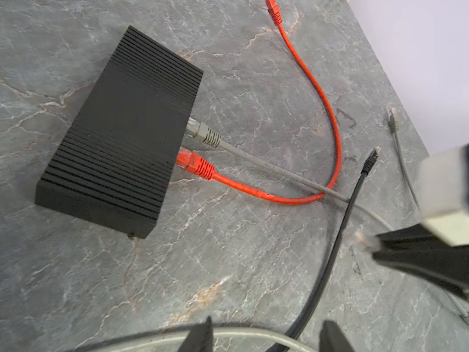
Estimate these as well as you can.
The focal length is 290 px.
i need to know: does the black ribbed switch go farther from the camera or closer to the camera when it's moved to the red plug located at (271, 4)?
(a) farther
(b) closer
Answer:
(a) farther
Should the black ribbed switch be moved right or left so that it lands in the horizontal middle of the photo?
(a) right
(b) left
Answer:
(a) right
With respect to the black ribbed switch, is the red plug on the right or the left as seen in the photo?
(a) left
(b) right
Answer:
(b) right
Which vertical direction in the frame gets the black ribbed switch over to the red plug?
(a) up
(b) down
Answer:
(a) up
